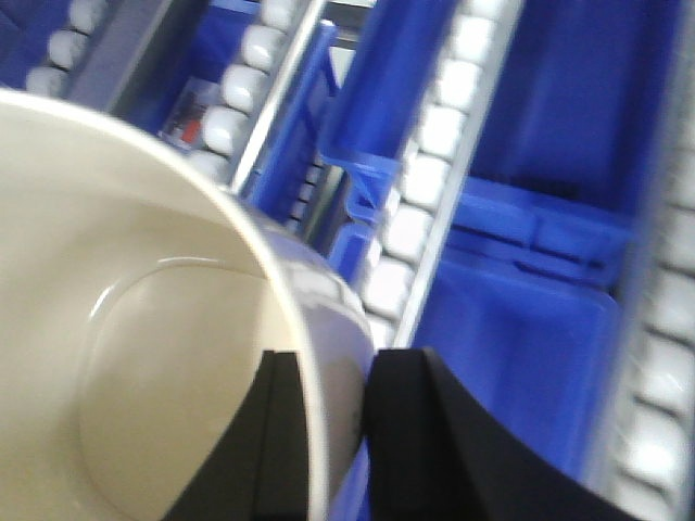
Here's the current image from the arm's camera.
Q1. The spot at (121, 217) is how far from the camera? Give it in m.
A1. 0.160 m

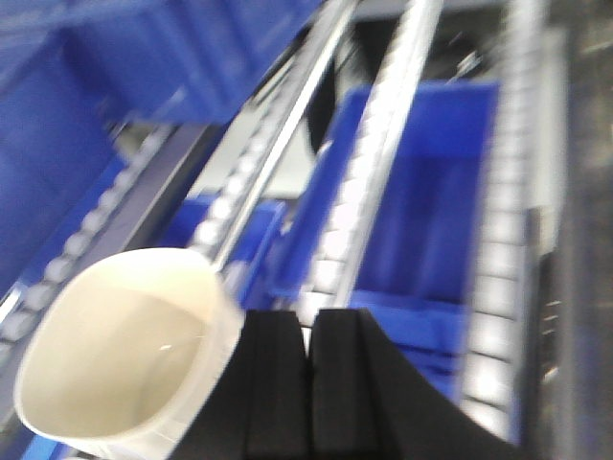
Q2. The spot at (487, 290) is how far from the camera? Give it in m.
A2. 0.376 m

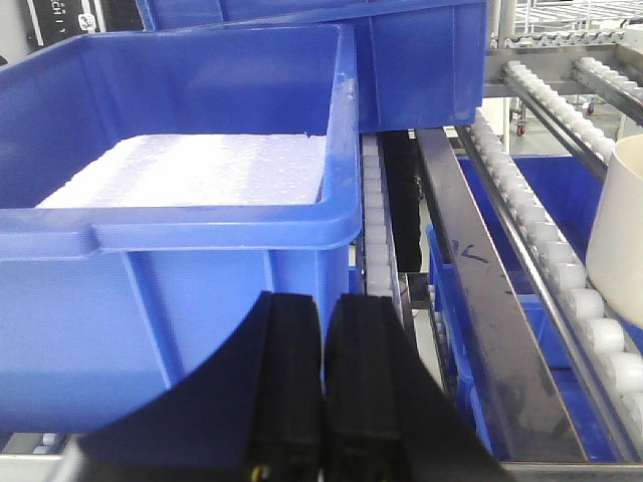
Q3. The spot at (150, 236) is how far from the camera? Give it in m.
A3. 0.221 m

